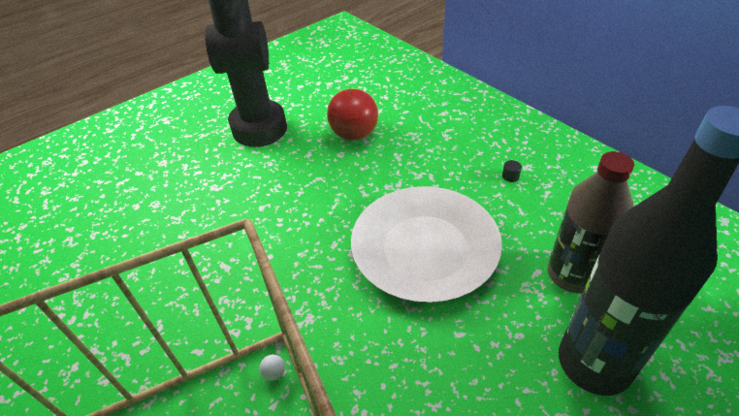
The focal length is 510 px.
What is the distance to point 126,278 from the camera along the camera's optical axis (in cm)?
61.9

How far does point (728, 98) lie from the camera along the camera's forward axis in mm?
885

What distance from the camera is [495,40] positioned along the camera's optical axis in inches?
48.54

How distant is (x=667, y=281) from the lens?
352 millimetres

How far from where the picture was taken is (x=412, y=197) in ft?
2.188

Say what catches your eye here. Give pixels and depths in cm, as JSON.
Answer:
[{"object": "bottle", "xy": [590, 221], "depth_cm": 49.0}, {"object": "ball", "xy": [272, 368], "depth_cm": 50.2}, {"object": "plate", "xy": [426, 243], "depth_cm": 62.6}, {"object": "cylinder", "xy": [511, 171], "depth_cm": 68.5}]

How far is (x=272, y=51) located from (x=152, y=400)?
673mm

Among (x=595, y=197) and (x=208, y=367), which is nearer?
(x=595, y=197)

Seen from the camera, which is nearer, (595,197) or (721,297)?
(595,197)

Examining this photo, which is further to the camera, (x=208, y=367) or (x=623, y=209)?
(x=208, y=367)

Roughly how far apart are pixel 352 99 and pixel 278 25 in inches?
83.22

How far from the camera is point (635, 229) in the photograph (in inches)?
14.23

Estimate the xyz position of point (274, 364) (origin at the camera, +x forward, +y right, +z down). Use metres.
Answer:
(0.504, -0.093, 0.154)

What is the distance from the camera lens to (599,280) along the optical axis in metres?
0.406

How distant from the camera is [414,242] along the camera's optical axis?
0.628 metres

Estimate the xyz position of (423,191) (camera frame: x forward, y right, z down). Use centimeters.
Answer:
(66.9, 7.1, -2.2)

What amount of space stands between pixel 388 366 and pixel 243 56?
0.436m

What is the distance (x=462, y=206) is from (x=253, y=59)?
335mm
